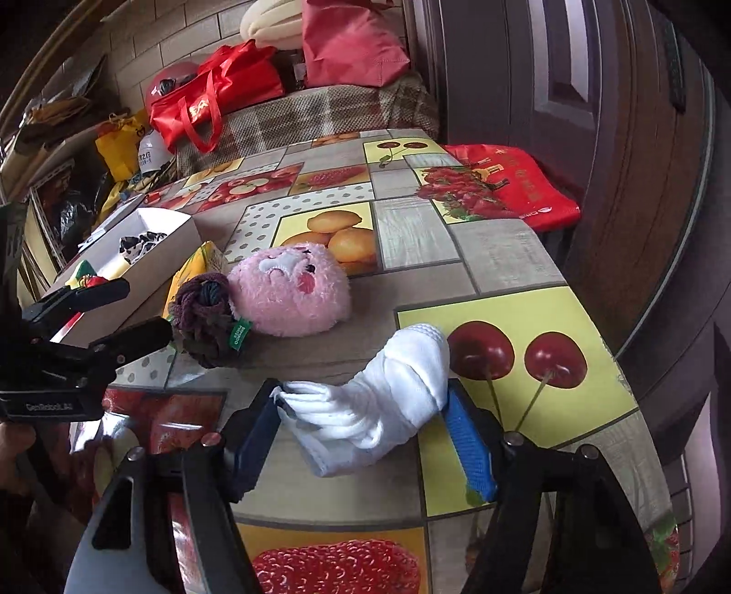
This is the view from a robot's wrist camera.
Input: Which one is more distant from the lens: the pink fuzzy plush toy located at (x=291, y=293) or the white knitted sock located at (x=383, y=393)?
Output: the pink fuzzy plush toy
Input: Estimate the camera's range to point (x=395, y=111).
Output: around 54 cm
Input: nearer the camera? point (x=140, y=438) or point (x=572, y=205)
Output: point (x=140, y=438)
Input: How far into the scene is point (x=283, y=179), counting from the camera?
Output: around 38 cm
Input: Please report the distance between the lens and point (x=485, y=229).
Output: around 21 cm
